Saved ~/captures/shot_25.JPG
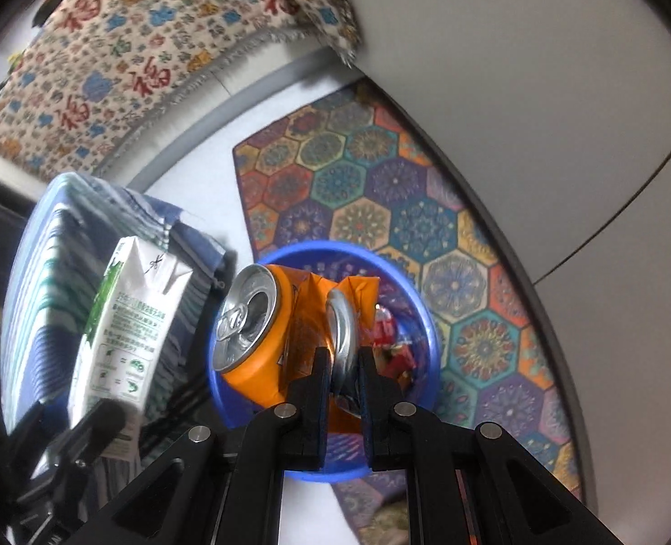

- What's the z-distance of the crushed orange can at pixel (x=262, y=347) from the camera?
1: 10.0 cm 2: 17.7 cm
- 1
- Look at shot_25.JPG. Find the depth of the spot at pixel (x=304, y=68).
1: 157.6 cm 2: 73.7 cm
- 2
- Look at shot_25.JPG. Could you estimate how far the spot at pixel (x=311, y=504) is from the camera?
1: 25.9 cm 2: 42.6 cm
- 2
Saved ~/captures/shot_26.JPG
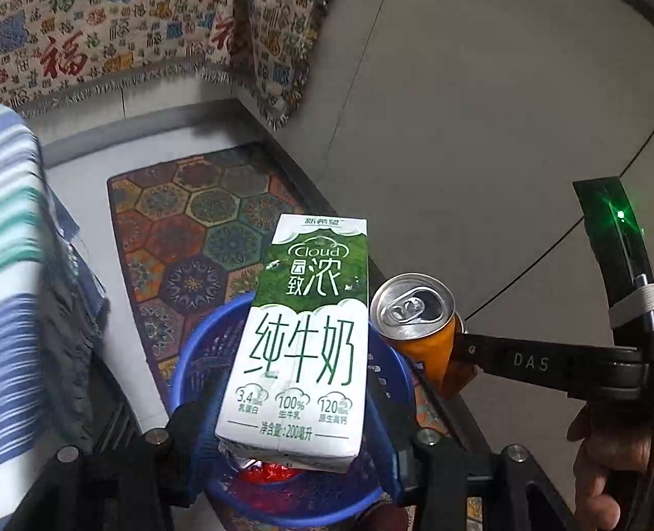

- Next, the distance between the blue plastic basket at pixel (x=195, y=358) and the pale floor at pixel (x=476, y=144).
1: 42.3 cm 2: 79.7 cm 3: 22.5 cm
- 1
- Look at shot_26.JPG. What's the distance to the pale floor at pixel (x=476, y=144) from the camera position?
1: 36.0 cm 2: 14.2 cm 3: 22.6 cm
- 1
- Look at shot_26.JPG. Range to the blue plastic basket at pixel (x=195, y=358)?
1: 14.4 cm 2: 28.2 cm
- 2
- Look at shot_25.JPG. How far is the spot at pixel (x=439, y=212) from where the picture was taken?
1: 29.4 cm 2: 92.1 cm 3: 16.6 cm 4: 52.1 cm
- 4
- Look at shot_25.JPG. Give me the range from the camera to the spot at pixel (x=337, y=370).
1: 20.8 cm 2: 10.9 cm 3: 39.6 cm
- 2
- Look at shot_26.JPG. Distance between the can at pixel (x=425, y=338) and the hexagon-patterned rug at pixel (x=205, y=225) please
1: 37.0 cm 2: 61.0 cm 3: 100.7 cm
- 2
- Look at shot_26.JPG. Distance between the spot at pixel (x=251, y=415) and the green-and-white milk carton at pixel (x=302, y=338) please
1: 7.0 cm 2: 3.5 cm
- 2
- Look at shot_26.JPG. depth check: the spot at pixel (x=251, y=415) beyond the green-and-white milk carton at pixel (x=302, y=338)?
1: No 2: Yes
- 1
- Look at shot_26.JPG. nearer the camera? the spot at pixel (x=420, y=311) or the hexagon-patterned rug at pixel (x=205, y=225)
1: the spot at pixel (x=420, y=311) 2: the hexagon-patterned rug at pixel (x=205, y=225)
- 1
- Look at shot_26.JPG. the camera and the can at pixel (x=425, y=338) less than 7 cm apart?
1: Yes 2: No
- 2
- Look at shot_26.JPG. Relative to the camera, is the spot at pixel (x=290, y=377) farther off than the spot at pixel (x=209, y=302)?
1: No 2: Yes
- 1
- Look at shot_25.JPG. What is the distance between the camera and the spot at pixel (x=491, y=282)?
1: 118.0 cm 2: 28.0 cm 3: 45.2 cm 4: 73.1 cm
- 3
